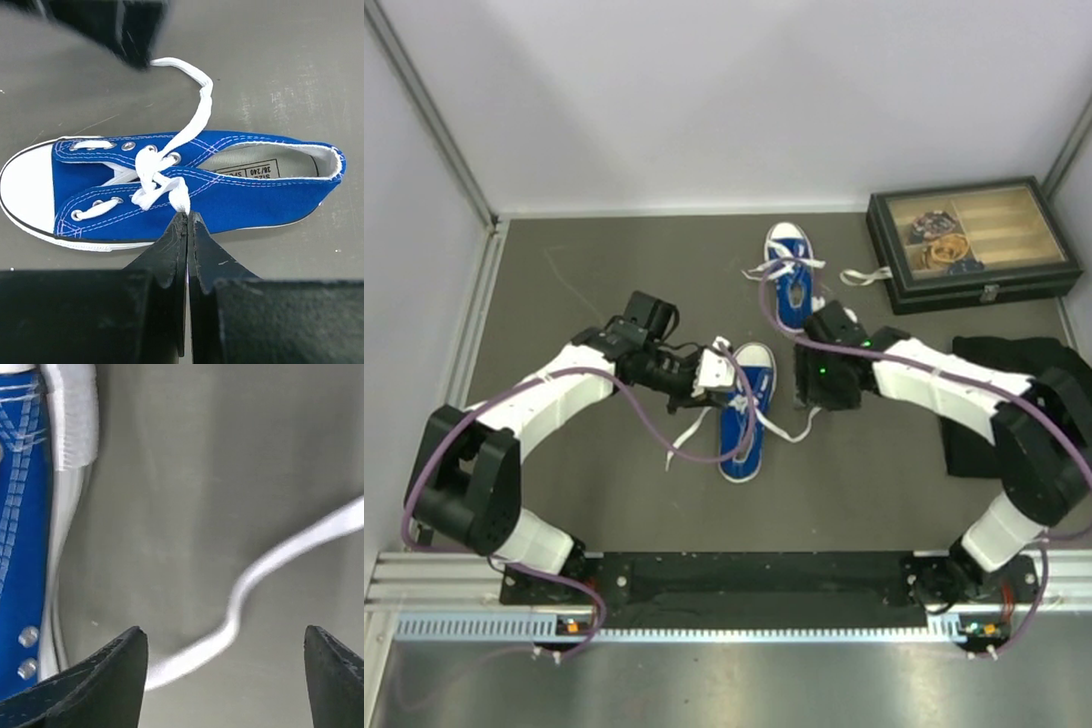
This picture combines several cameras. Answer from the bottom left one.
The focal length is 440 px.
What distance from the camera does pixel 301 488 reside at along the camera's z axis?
0.523 ft

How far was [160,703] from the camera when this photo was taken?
224mm

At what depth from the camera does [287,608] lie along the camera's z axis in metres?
0.180

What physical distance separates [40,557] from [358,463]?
0.121m

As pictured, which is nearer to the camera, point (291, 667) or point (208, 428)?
point (208, 428)

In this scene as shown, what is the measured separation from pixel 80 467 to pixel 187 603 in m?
0.072

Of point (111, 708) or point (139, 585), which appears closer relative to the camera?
point (111, 708)

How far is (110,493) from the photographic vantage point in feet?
0.608

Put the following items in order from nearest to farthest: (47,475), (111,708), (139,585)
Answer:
(111,708) → (47,475) → (139,585)

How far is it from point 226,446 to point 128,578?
0.075m

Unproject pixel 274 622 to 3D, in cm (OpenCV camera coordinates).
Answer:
(4.0, 3.4, 18.5)

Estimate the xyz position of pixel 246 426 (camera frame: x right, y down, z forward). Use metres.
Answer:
(0.024, -0.043, 0.157)

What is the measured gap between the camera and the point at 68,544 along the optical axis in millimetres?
202

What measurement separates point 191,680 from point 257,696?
1.32 inches

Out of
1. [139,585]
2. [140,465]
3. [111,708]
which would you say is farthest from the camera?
[139,585]

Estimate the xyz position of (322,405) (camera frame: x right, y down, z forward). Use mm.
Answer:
(48, -48, 146)

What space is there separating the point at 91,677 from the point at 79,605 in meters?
0.120

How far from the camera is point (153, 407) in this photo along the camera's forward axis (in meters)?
0.166

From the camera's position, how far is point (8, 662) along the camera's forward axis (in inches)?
6.73

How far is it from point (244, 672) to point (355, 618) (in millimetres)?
59

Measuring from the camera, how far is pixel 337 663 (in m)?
0.102

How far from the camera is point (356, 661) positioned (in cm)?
10.4

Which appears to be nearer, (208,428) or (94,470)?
(208,428)
